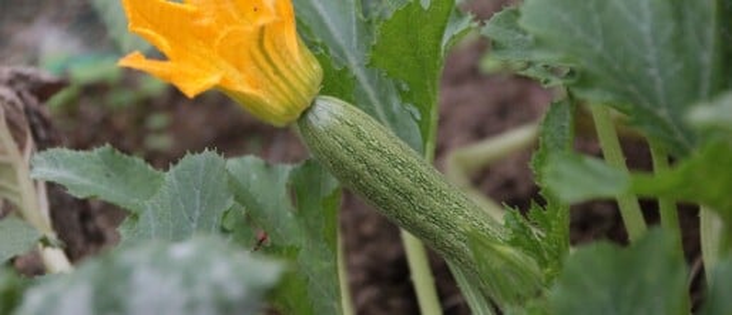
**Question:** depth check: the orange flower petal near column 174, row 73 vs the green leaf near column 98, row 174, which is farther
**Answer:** the green leaf

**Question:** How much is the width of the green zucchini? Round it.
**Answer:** 0.04 m

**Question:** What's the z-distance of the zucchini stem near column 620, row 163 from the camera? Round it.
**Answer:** 1.17 m

